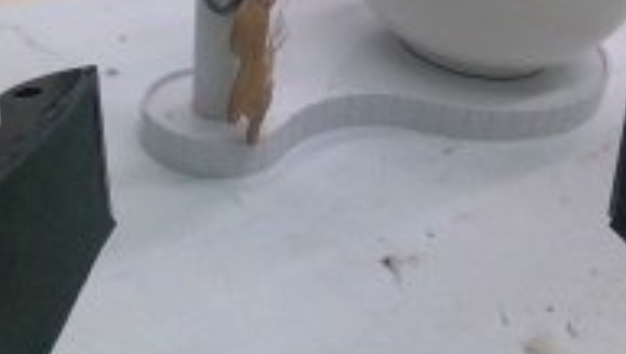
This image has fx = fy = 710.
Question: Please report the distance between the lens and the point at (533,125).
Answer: 307 millimeters.

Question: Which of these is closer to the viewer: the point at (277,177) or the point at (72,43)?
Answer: The point at (277,177).

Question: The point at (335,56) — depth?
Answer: 323 millimeters.

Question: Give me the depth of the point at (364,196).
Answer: 262 millimeters.

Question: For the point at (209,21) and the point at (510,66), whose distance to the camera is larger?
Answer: The point at (510,66).

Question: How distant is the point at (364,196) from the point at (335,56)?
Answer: 87 millimeters.

